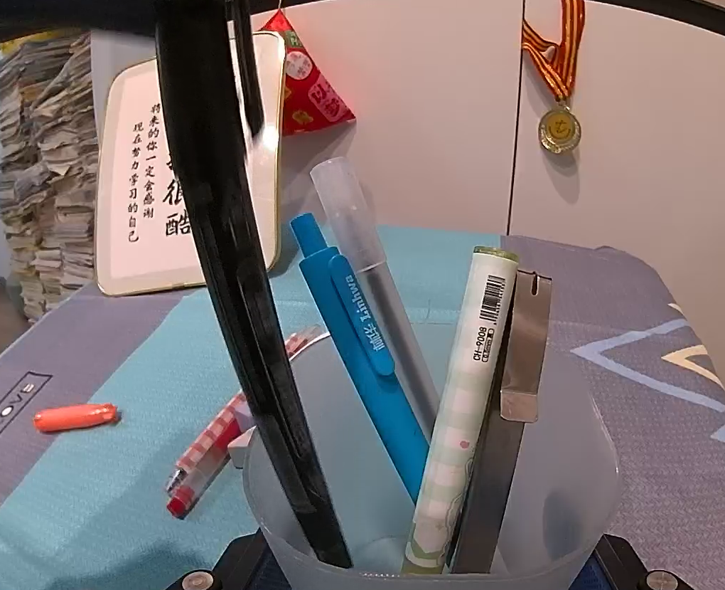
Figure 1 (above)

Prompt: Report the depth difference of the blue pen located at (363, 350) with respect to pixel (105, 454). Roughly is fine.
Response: -0.11 meters

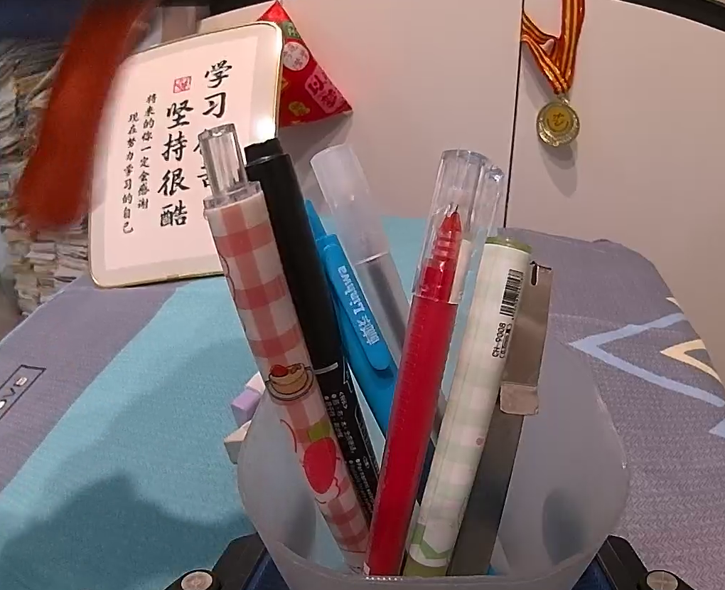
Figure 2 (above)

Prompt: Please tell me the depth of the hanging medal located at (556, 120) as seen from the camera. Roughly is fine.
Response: 0.50 meters

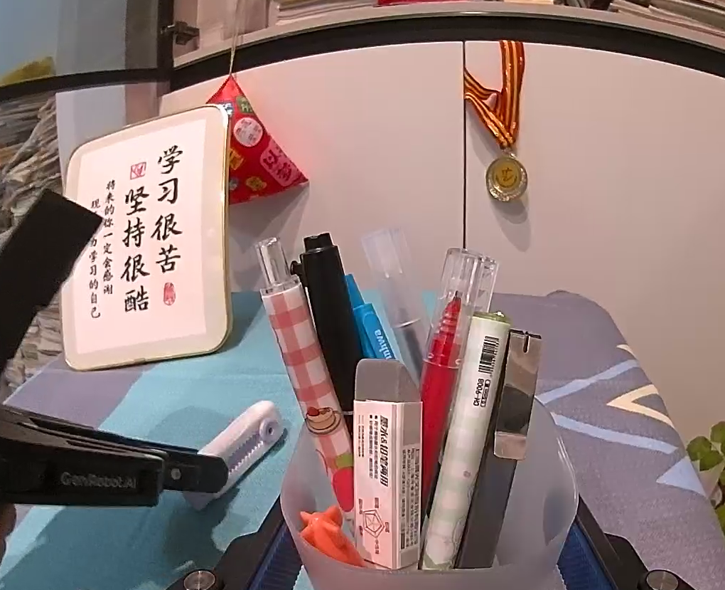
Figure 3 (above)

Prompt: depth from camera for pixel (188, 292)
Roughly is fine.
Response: 0.38 meters

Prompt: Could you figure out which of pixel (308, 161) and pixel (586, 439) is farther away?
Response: pixel (308, 161)

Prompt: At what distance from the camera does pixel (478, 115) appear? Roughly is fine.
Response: 0.55 meters

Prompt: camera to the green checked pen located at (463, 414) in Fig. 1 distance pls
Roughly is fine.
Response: 0.09 meters

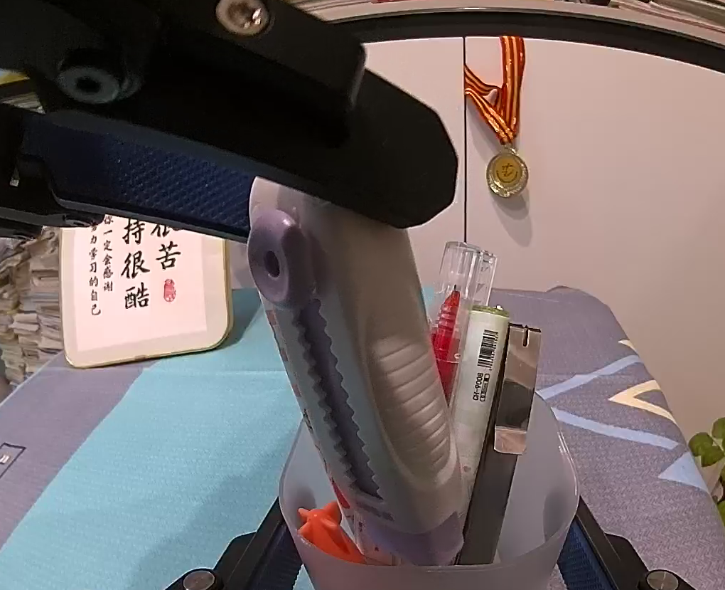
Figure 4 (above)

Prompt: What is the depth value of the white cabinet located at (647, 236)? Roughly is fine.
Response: 0.52 meters

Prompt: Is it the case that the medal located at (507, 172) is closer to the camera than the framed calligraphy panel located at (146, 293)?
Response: no

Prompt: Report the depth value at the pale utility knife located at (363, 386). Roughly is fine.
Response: 0.06 meters

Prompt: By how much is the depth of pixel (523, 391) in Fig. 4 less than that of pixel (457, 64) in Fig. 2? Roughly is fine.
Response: 0.43 meters

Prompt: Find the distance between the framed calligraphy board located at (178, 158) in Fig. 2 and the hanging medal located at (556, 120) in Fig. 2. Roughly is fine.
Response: 0.45 meters

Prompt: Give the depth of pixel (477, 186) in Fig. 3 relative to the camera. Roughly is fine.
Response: 0.58 meters

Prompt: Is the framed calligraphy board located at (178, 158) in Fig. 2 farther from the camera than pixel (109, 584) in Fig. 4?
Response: yes

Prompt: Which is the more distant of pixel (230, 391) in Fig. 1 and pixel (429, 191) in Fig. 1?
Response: pixel (429, 191) in Fig. 1

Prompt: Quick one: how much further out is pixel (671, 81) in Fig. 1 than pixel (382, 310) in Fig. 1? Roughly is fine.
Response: 0.33 meters

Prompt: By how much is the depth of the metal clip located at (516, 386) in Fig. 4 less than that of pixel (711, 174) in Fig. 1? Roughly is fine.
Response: 0.35 meters

